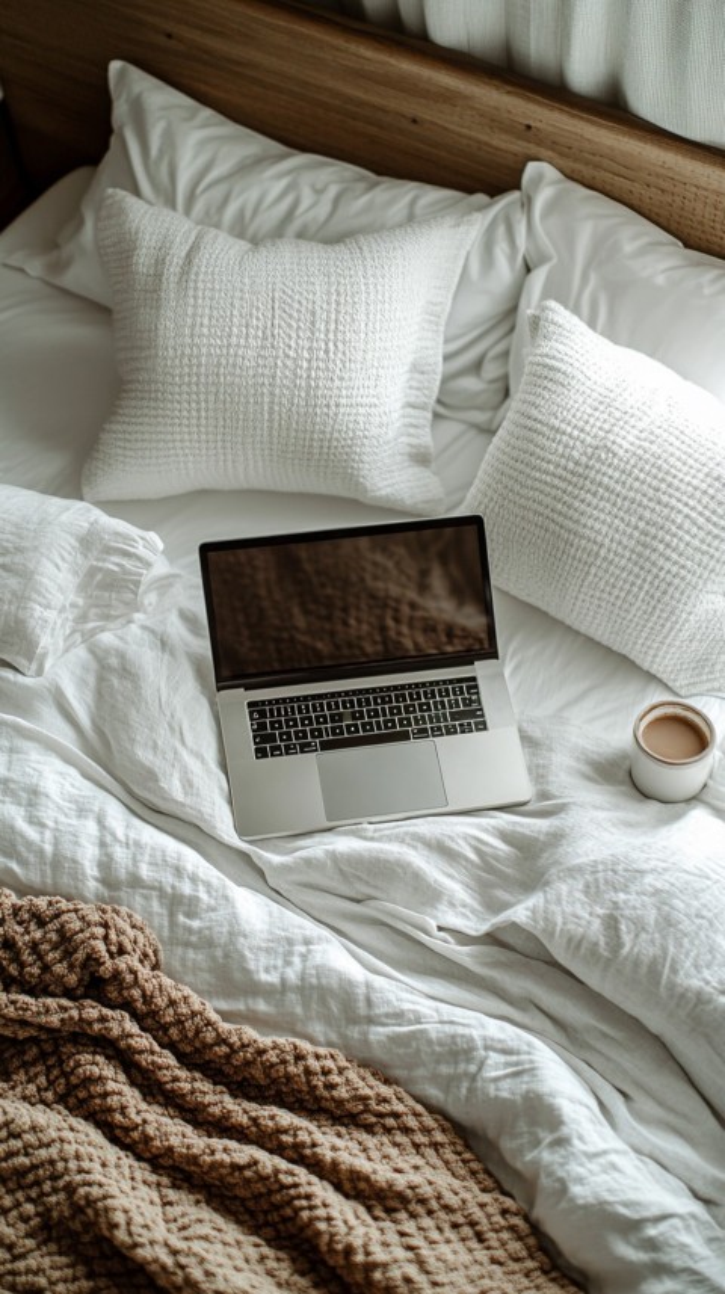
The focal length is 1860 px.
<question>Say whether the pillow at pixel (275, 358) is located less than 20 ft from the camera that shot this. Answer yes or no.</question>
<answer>Yes.</answer>
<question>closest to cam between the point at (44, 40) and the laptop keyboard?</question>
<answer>The laptop keyboard.</answer>
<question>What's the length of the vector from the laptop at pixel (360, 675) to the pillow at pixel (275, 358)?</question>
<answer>1.4 ft.</answer>
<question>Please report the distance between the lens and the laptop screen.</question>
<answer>7.3 ft.</answer>
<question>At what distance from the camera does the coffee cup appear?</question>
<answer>7.0 ft.</answer>
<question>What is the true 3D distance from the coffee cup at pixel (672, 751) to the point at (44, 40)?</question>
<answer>4.7 ft.</answer>
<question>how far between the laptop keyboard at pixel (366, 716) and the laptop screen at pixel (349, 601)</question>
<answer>0.5 ft.</answer>
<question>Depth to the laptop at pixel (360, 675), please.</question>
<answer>7.4 ft.</answer>
